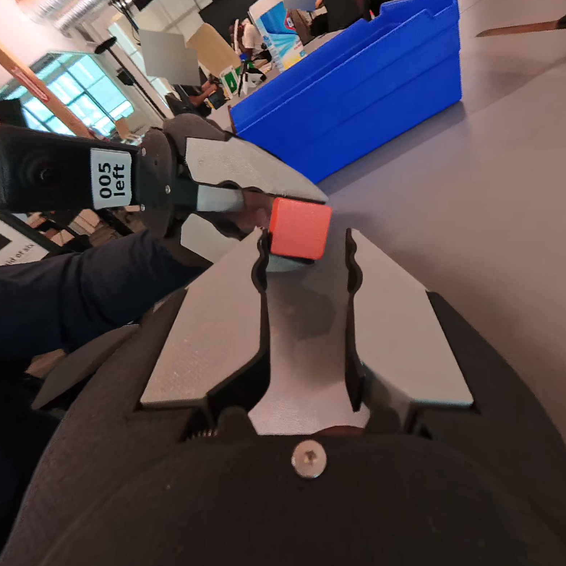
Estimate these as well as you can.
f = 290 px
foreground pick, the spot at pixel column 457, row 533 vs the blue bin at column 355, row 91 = spot at pixel column 457, row 533
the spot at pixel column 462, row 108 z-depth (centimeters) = 28.8
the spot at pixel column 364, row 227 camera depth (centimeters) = 25.5
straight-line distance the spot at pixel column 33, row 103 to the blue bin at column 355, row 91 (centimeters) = 640.0
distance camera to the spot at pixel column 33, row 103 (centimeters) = 462.7
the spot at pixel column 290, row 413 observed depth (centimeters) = 18.7
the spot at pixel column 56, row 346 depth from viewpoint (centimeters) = 43.9
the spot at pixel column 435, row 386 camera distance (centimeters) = 6.5
